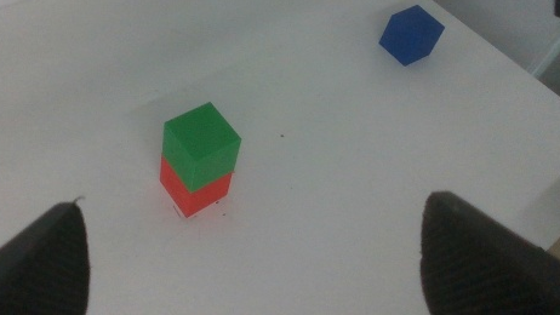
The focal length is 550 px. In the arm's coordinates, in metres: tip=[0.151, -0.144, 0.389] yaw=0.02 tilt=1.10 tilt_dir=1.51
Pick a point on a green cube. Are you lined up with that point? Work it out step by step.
Green cube: at (203, 141)
Where the gripper would land if lowered straight down: below the picture
Offset right in the picture ≈ 0.006 m
Offset up in the picture ≈ 0.228 m
Picture right, in the arm's axes = (cos(yaw), sin(yaw)) = (cos(0.02), sin(0.02)) = (1.000, 0.020)
Picture up, in the arm's axes = (-sin(yaw), cos(yaw)) = (-0.020, 1.000)
Move = offset right × picture right + offset up × picture up = 0.006 × (1.000, 0.020) + 0.228 × (-0.020, 1.000) = (0.001, 0.228) m
New position = tip + move = (0.151, -0.144) + (0.001, 0.228) = (0.152, 0.084) m
Distance to move = √(0.001² + 0.228²) = 0.228 m
Lined up (within 0.02 m)? 0.228 ≥ 0.02, so no
